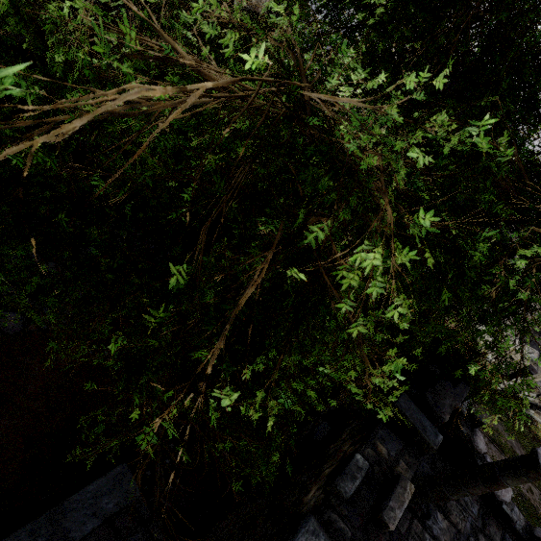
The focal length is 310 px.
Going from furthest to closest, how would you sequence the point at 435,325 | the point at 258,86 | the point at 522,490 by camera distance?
the point at 522,490 → the point at 435,325 → the point at 258,86

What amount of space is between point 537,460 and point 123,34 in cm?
919

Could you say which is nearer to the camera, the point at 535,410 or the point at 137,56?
the point at 137,56

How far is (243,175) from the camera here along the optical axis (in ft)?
4.77

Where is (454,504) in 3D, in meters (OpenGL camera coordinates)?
(5.60, -7.15, -9.23)

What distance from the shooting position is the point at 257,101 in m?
1.60

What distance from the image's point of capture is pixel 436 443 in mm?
4317

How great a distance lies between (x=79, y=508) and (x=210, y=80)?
25.3ft

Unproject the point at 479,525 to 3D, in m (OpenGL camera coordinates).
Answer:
(6.34, -7.71, -9.15)

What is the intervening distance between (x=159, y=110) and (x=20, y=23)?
3.07 metres

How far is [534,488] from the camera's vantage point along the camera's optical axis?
44.8 feet

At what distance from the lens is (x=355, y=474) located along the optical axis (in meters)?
3.49

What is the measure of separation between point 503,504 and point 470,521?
1417 millimetres

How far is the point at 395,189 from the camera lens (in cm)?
223

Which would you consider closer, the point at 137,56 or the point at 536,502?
the point at 137,56

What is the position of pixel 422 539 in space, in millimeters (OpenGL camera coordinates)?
(4092, -7257, -8127)

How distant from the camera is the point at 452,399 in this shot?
199 inches

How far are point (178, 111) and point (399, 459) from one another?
4853 millimetres

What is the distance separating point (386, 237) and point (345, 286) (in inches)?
29.2

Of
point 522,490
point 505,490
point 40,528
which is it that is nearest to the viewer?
point 40,528

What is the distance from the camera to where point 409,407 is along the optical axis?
14.9ft

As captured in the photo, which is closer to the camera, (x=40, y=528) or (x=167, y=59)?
(x=167, y=59)

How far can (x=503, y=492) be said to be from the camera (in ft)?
31.8
